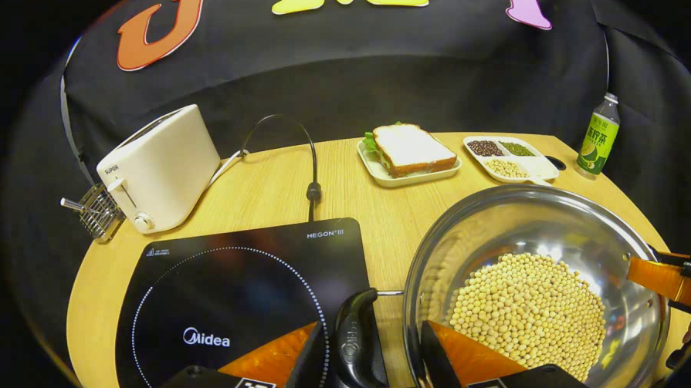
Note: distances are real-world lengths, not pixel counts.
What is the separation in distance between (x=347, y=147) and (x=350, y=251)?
304mm

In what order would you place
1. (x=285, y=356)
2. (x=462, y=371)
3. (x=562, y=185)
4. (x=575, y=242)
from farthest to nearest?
(x=562, y=185) > (x=575, y=242) > (x=285, y=356) > (x=462, y=371)

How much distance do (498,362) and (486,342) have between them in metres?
0.08

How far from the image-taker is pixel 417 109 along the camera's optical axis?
520 millimetres

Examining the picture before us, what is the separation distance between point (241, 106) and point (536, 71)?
0.72 metres

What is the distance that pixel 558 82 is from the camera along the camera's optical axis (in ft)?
1.32

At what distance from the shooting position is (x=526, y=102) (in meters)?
0.47

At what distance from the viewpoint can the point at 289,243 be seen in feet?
0.63

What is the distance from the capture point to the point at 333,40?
423mm

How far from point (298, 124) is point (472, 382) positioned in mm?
563

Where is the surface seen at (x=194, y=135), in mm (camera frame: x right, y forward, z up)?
(-264, 362, 122)

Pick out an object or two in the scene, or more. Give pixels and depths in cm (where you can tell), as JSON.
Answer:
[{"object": "divided dish", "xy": [509, 159], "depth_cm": 32.8}, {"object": "steel pot", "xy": [543, 230], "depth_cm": 17.7}, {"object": "white toaster", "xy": [157, 168]}, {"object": "wire rack", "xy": [92, 211]}, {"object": "black induction cooktop", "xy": [235, 288], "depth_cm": 16.1}, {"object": "sandwich plate", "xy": [408, 153], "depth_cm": 32.8}]

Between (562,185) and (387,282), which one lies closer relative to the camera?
(387,282)

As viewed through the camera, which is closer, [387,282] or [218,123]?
[387,282]

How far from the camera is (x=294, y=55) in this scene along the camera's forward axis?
43.8cm

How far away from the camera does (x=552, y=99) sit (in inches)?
17.25

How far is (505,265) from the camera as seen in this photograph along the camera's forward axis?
0.18 metres

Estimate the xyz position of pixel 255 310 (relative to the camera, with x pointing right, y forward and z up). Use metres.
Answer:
(-0.065, 0.144, -0.087)
